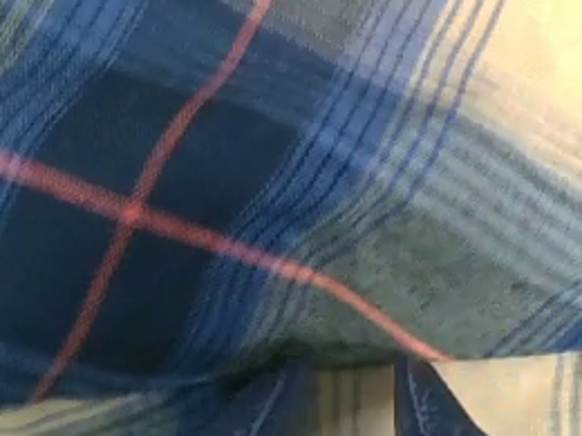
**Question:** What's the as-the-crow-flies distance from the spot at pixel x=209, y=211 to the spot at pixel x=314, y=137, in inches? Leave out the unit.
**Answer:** 0.8

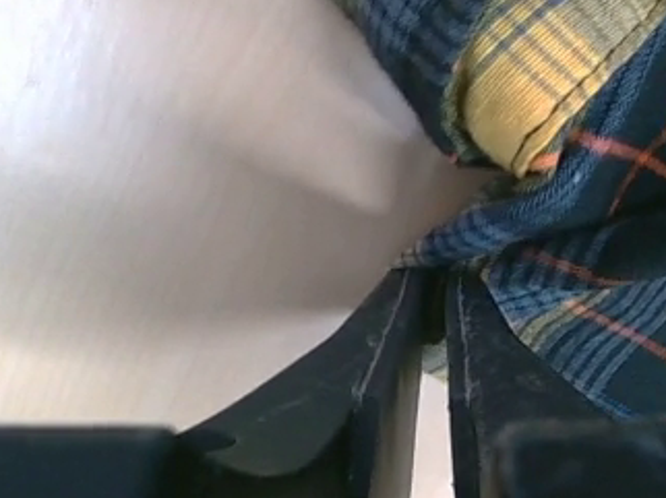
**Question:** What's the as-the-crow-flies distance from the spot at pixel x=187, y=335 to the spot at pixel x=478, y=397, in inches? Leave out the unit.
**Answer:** 3.0

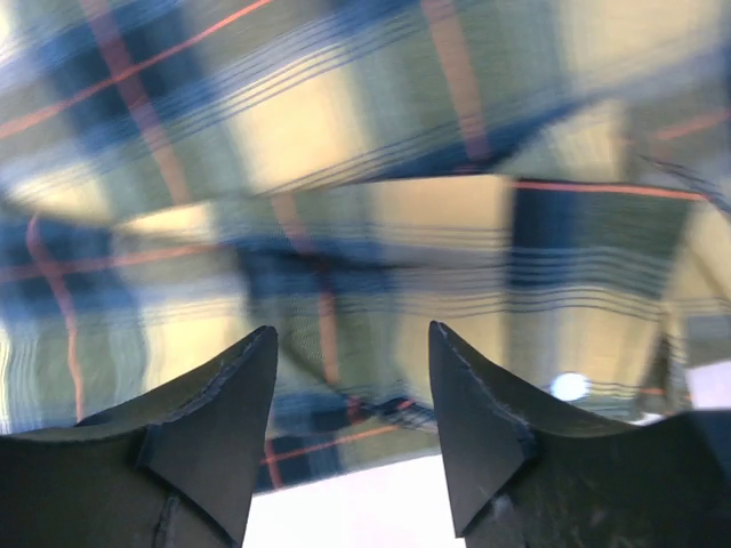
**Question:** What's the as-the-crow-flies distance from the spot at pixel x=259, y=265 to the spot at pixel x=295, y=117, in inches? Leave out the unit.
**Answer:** 2.7

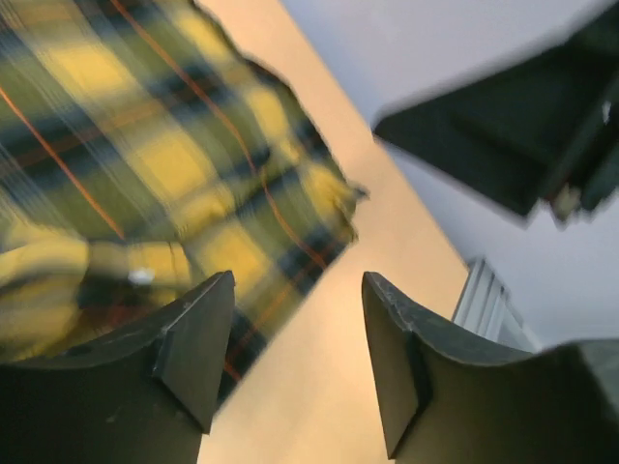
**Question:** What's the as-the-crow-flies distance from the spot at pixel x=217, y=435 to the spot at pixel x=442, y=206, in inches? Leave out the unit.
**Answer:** 18.1

